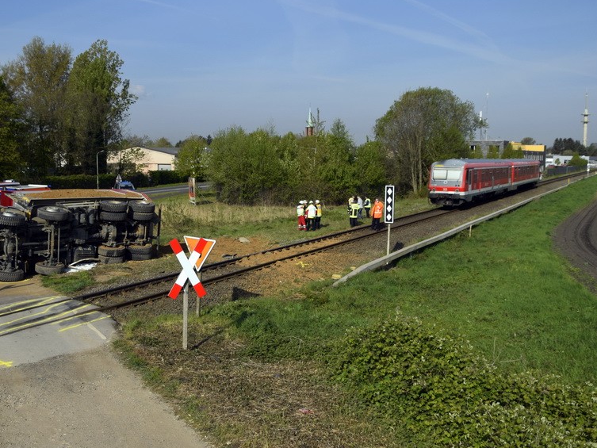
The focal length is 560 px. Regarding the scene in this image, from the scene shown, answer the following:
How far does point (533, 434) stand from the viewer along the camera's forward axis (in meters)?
5.10

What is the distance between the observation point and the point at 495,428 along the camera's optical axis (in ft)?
17.9

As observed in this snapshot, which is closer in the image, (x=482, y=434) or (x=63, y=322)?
(x=482, y=434)

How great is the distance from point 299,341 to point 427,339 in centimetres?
252

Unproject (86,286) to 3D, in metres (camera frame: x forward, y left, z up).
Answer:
(13.20, 5.06, -1.50)

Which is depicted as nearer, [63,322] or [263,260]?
[63,322]

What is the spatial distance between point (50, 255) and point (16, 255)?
90 centimetres

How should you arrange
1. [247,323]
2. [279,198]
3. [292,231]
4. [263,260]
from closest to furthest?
[247,323]
[263,260]
[292,231]
[279,198]

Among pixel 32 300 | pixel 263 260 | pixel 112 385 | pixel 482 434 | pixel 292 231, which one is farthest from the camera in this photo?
pixel 292 231

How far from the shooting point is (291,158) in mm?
38706

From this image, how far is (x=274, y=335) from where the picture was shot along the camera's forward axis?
30.7ft

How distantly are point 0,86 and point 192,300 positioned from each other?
43725mm

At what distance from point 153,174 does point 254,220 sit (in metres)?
40.8

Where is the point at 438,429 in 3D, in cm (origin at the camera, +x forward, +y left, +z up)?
(599, -147, -215)

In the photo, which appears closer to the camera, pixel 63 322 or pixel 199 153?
pixel 63 322

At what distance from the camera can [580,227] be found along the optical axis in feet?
90.5

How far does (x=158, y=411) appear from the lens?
21.6ft

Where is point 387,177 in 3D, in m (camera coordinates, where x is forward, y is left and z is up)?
(54.15, -8.38, 4.43)

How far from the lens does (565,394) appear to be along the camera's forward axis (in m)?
6.06

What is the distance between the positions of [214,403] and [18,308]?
6417 mm

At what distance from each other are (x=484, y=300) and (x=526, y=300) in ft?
3.10

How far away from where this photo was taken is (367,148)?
40.1 meters

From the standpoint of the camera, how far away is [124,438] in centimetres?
590
